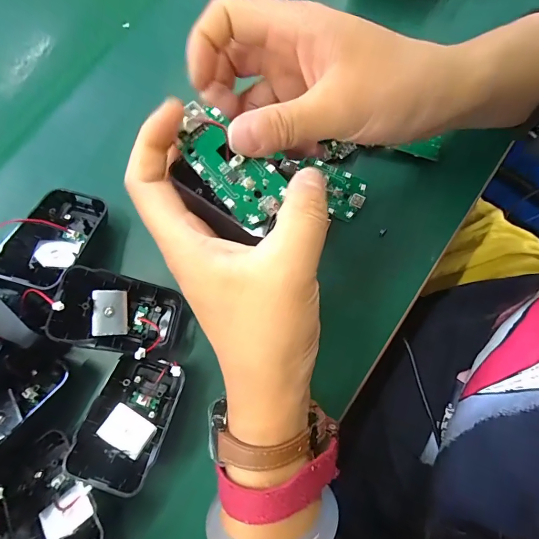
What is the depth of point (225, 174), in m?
0.170
